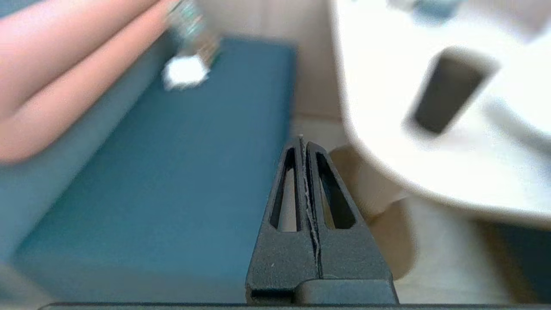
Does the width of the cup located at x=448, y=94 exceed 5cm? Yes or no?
Yes.

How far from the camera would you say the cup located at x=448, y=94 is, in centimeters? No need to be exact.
41cm.

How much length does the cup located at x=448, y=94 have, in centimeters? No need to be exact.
12cm.

